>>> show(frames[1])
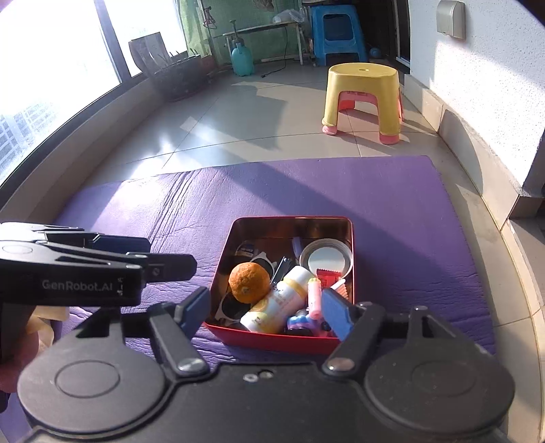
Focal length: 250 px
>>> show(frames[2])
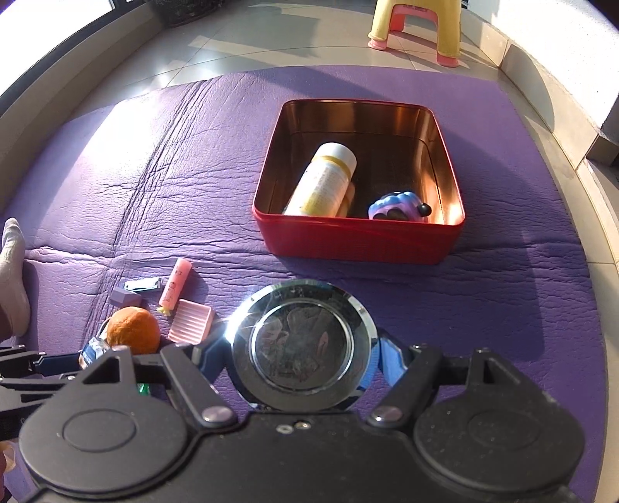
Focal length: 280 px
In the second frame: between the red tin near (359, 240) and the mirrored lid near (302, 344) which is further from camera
red tin
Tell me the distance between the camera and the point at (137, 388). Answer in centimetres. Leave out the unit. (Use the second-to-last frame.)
4.3
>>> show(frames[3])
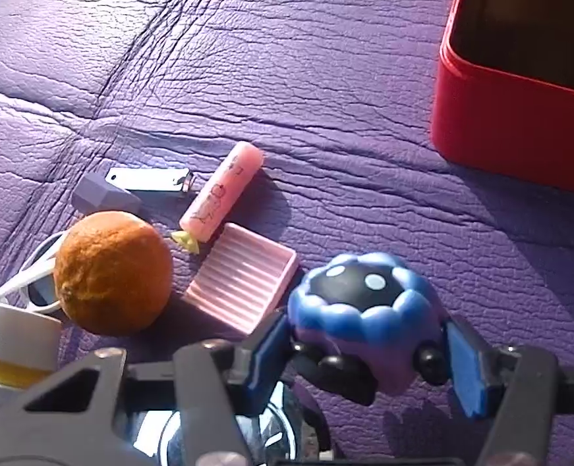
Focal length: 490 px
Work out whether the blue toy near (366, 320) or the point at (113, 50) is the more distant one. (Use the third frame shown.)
point at (113, 50)
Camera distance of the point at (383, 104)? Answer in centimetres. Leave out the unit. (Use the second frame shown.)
29.8
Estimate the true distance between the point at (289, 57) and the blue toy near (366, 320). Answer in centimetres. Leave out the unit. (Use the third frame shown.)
21.4
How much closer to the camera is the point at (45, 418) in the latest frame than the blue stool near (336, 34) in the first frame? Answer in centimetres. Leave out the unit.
112.9
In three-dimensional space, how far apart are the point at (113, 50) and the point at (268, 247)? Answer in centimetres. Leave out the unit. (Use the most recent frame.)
21.9
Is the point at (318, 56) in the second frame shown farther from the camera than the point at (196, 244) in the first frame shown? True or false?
True.
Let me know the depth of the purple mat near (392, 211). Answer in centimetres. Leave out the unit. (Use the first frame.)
42.4
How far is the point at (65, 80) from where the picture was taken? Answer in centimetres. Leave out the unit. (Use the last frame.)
32.9
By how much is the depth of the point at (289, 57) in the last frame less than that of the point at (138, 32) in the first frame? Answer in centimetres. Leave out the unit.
85.8
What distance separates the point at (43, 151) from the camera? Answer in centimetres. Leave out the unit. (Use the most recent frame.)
29.8
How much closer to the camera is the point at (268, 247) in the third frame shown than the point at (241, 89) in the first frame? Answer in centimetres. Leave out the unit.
98.7
